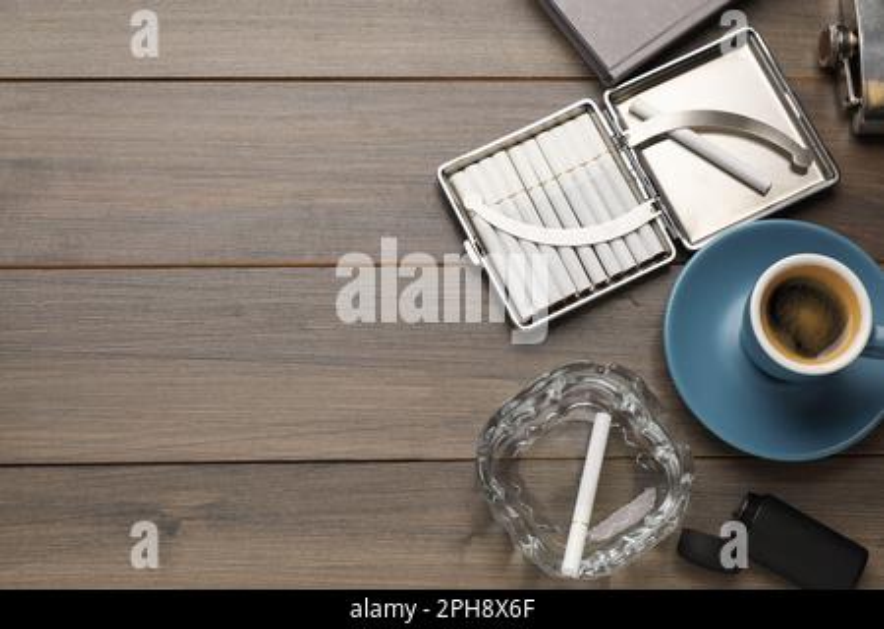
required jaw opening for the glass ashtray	11 centimeters
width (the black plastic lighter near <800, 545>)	3 centimeters
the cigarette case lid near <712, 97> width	9 centimeters
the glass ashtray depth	89 centimeters
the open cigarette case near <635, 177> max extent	18 centimeters
